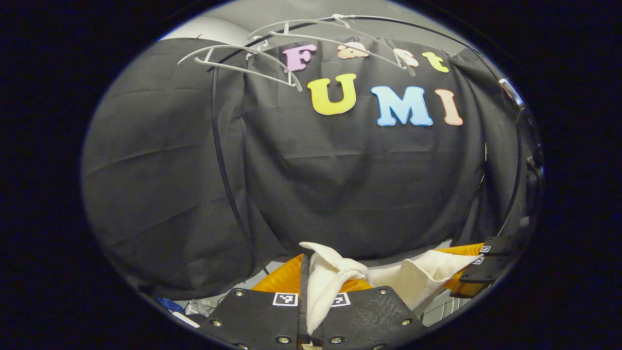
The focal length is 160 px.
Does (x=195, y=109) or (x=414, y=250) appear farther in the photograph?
(x=414, y=250)

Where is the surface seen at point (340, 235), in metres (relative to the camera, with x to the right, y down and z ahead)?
(0.196, 0.420, 0.927)

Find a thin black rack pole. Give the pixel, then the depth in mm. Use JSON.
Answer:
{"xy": [221, 160], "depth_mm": 451}

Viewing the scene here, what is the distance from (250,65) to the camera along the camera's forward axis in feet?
3.06

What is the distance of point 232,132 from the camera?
0.92 metres

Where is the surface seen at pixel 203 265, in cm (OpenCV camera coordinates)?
(-67.9, 63.5, 66.3)

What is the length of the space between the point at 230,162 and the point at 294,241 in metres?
0.78

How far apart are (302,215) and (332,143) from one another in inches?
21.17

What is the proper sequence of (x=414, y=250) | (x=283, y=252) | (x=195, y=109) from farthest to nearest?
(x=283, y=252) → (x=414, y=250) → (x=195, y=109)

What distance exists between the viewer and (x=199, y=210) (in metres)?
0.71

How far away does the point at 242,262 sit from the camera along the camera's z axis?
36.37 inches

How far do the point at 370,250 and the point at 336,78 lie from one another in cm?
128.6

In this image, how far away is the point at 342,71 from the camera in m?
0.76

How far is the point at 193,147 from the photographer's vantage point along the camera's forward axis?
67.6cm

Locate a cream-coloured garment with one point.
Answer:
(325,282)

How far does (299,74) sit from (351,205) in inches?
41.08

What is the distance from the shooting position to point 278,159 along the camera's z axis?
946 millimetres

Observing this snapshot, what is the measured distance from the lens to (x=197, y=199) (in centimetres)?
70.3
